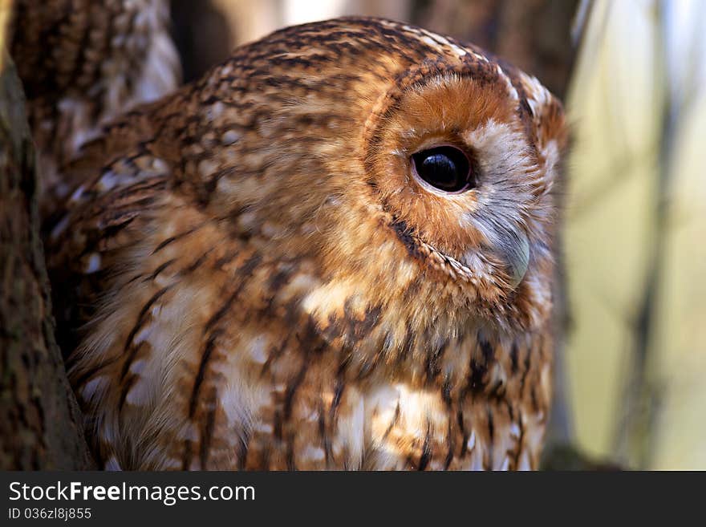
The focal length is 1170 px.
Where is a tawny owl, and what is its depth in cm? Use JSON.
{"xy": [319, 259], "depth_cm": 32.0}
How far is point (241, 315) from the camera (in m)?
0.319
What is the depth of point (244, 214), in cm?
32.1
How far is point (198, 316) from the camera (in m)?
0.318
